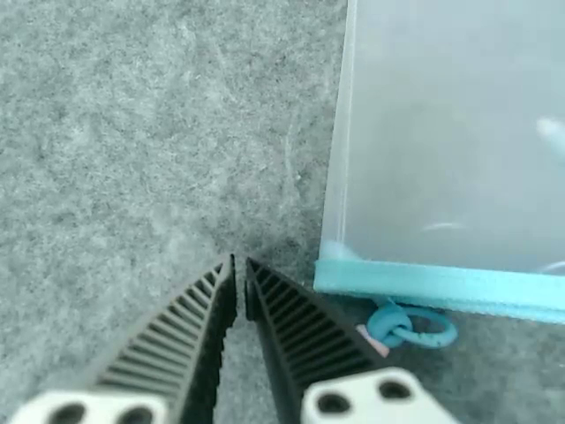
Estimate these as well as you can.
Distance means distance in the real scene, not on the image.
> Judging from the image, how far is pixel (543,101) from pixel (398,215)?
68 millimeters
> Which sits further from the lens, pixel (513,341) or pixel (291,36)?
Pixel (291,36)
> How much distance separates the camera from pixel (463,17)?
154 millimeters
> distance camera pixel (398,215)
141 millimeters
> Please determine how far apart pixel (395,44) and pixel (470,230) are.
76 millimeters
